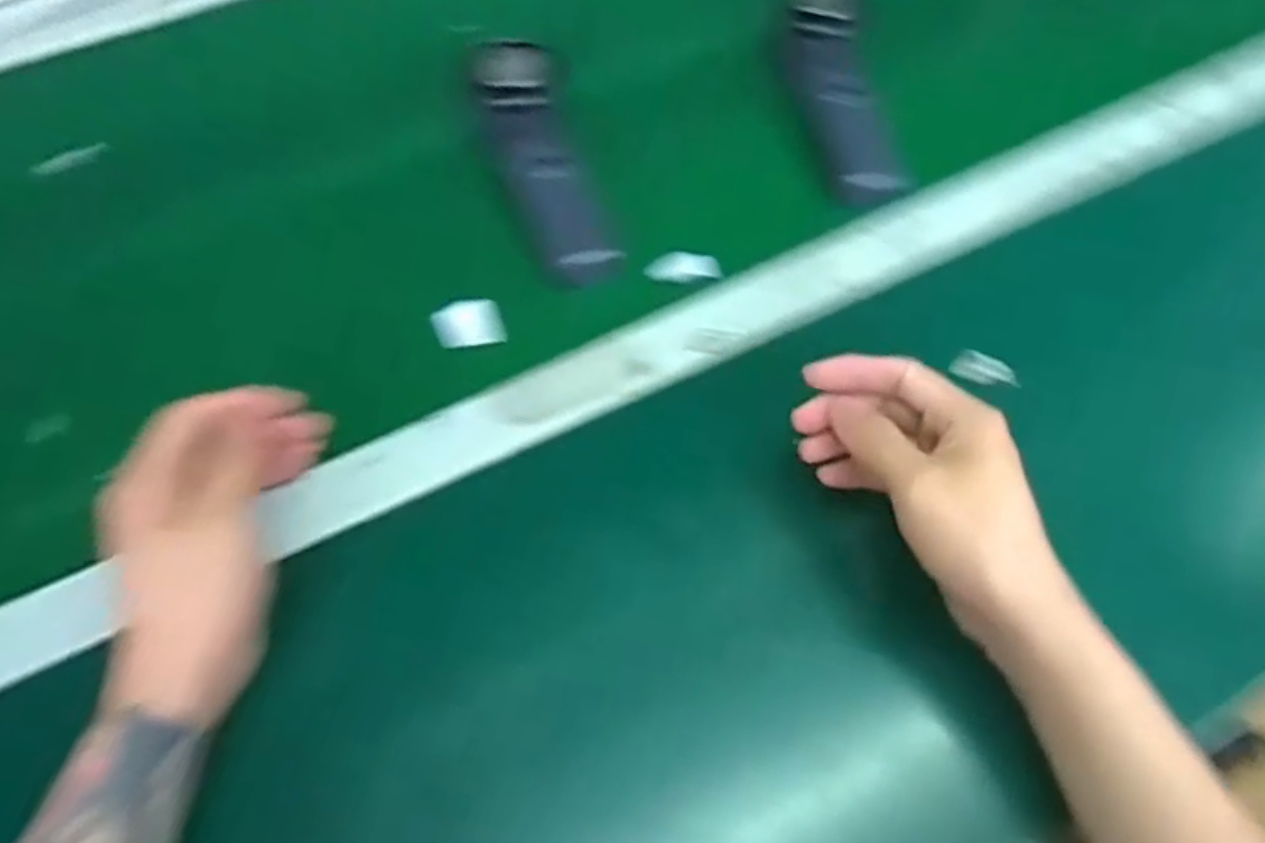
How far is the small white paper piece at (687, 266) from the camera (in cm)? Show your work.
Opposite edges: (644, 269), (721, 269)
Real span: about 4.7 cm
Span in pixels = 721 - 644 = 77 px
Focal length: about 920 px
Distance from the camera = focal length * real span / span in pixels = 920 * 4.7 / 77 = 56.2 cm
